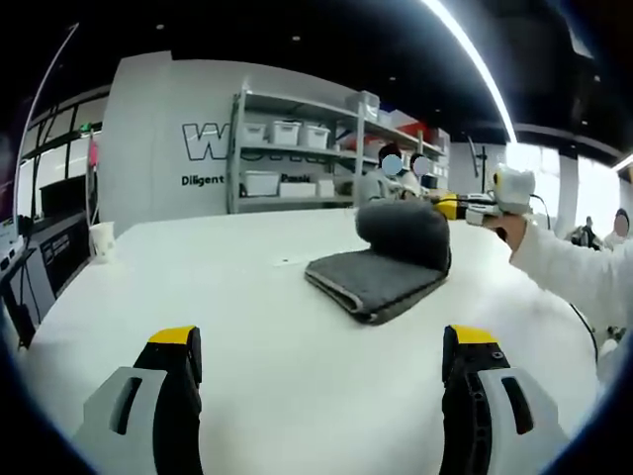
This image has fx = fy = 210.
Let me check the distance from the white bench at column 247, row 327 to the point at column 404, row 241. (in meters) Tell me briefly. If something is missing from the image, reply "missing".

Just about 0.28m.

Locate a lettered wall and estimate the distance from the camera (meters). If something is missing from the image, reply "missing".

column 187, row 139, 1.87m

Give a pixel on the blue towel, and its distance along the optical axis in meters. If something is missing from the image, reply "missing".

missing

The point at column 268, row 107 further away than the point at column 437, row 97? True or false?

false

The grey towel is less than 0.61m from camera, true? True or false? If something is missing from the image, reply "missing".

true

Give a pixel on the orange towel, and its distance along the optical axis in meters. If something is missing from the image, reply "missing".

missing

